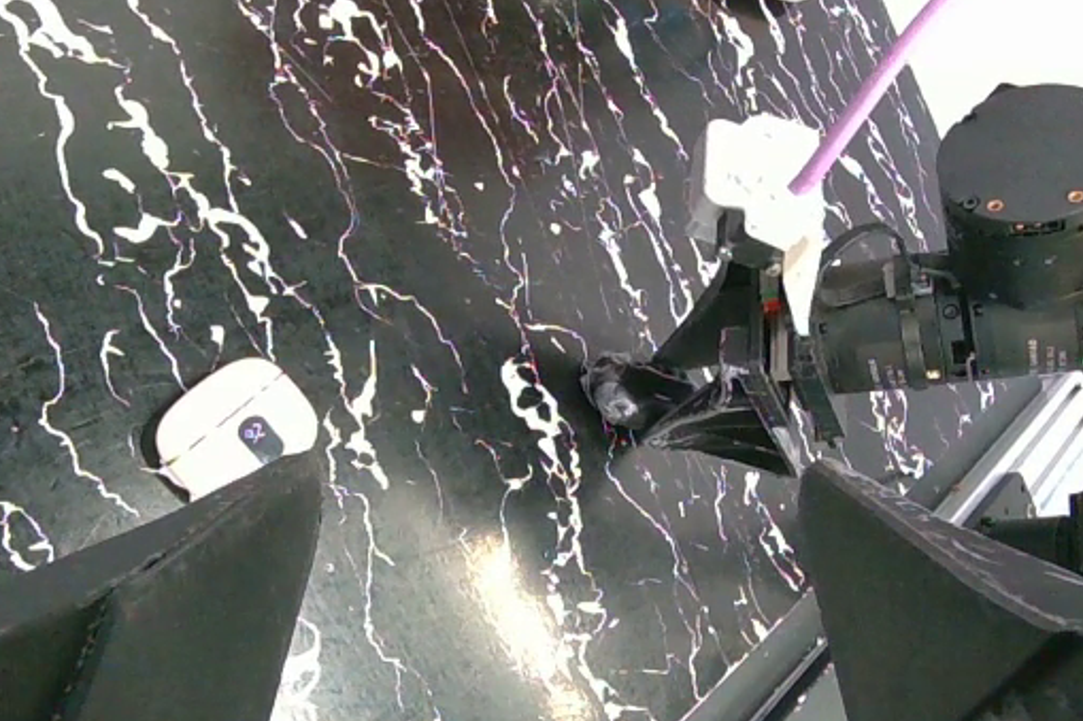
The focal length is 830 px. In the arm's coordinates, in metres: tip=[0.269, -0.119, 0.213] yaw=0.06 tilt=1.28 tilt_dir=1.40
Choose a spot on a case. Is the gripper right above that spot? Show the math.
Case: pixel (235, 426)
Where the gripper would land: (224, 562)
Error right in the image ≈ -0.009 m
Error up in the image ≈ 0.046 m
Image right, in the arm's axes = (cos(yaw), sin(yaw)) = (cos(0.06), sin(0.06)) = (0.998, 0.060)
Image up, in the arm's axes = (-sin(yaw), cos(yaw)) = (-0.060, 0.998)
Move = error right × image right + error up × image up = -0.009 × (0.998, 0.060) + 0.046 × (-0.060, 0.998) = (-0.012, 0.045) m
New position = tip + move = (0.269, -0.119) + (-0.012, 0.045) = (0.257, -0.074) m
Length of the move = √((-0.012)² + 0.045²) = 0.047 m
Lined up (within 0.02 m)? 0.047 ≥ 0.02, so no
